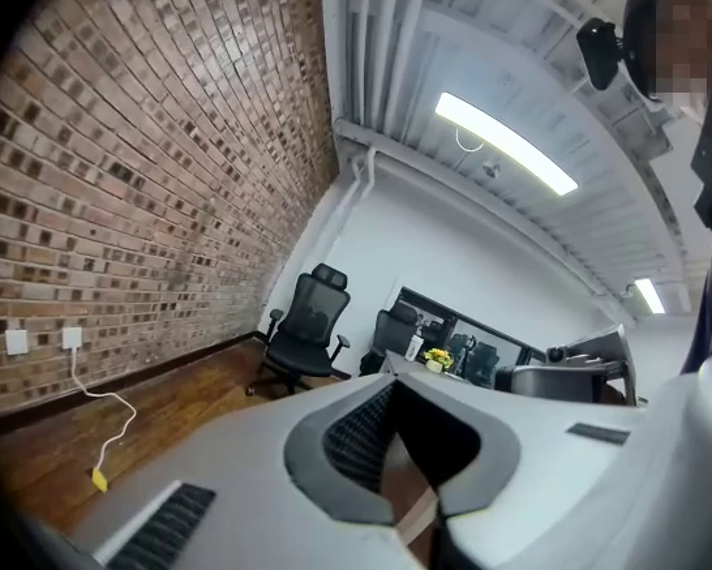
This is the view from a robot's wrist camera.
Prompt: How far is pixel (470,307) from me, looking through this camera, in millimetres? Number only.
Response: 2265

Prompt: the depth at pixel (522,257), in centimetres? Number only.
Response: 224.8

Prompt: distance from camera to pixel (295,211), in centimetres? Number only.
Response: 194.8

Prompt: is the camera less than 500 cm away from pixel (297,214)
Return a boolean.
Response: True

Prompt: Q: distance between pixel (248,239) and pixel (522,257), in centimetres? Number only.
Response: 337.3

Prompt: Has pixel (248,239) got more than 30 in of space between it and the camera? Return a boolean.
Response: True

